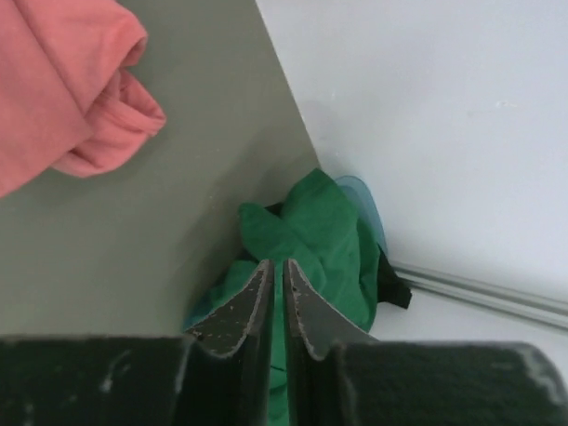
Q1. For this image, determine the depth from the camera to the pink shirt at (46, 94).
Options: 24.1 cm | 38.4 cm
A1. 24.1 cm

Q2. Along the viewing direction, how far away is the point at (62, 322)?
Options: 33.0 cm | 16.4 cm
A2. 33.0 cm

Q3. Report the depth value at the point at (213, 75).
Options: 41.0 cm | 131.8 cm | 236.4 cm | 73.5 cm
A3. 41.0 cm

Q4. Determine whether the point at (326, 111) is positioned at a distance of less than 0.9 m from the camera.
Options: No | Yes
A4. Yes

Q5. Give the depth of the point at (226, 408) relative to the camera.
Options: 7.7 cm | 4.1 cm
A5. 4.1 cm

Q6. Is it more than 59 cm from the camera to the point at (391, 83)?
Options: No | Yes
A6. No

